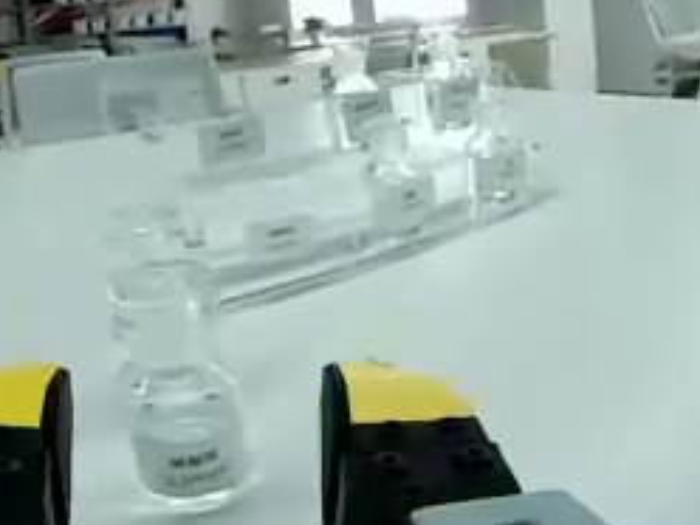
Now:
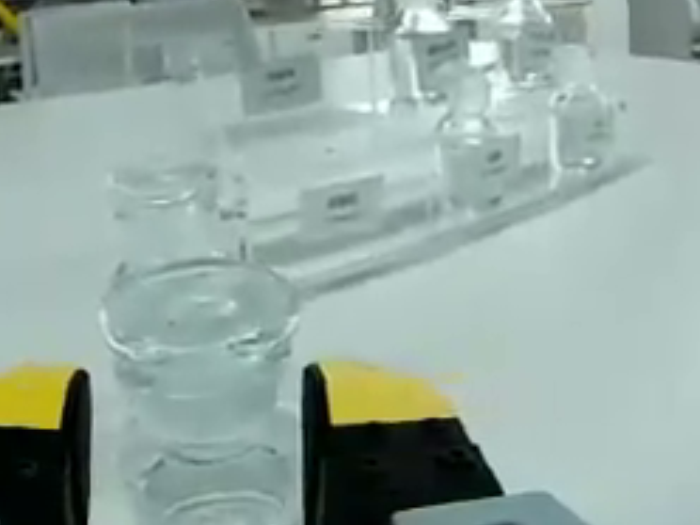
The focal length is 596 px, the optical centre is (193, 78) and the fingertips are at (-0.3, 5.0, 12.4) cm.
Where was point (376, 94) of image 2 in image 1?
[316, 143]
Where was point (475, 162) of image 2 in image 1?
[394, 200]
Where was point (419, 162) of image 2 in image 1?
[346, 201]
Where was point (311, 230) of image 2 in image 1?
[255, 255]
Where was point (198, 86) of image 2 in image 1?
[163, 140]
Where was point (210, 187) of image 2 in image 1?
[173, 223]
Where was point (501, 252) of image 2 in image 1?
[415, 271]
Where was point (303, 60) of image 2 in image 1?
[252, 119]
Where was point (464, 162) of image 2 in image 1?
[384, 200]
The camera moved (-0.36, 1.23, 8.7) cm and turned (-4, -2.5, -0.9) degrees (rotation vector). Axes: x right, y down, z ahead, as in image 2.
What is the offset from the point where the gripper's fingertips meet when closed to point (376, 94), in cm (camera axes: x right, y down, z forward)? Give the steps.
Match in image 1: (316, 143)
Lens distortion: too large to triangulate
Depth ≈ 34.5 cm
Right of the camera ≈ 11.0 cm
Down from the camera ≈ 1.0 cm
From the fingertips = (right, down, depth) - fingertips = (11.0, 1.0, 34.5) - (-0.3, 5.0, 12.4) = (11.3, -4.0, 22.1) cm
Is that point where the fingertips would close? no
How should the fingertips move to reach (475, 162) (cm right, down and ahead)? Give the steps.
Match in image 1: (394, 200)
Lens distortion: too large to triangulate
Depth ≈ 32.0 cm
Right of the camera ≈ 16.6 cm
Down from the camera ≈ 4.9 cm
From the fingertips = (right, down, depth) - fingertips = (16.6, 4.9, 32.0) - (-0.3, 5.0, 12.4) = (16.9, -0.1, 19.6) cm
Is that point where the fingertips would close? no
